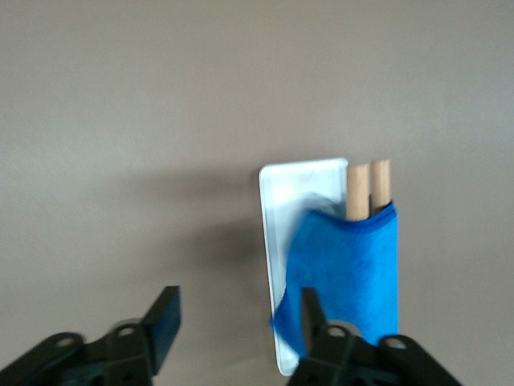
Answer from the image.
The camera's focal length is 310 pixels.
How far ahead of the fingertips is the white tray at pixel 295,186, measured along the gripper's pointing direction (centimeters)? 19.0 centimeters
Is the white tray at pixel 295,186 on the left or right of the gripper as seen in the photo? right
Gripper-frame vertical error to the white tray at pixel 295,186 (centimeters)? 5.6 centimeters up
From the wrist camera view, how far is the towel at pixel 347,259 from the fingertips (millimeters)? 104 millimeters
